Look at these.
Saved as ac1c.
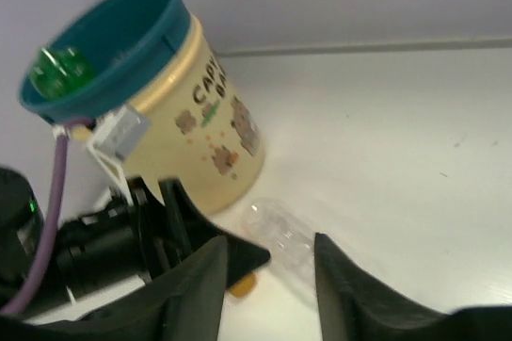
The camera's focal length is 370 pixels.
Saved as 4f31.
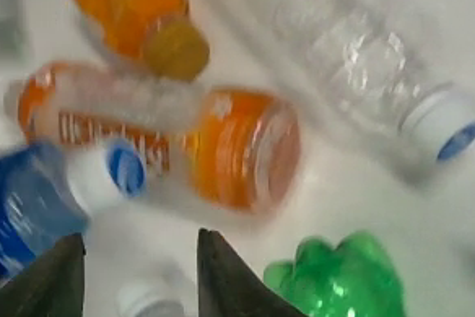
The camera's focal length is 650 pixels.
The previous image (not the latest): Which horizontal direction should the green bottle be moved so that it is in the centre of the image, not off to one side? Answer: Right.
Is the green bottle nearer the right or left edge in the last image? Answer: Right.
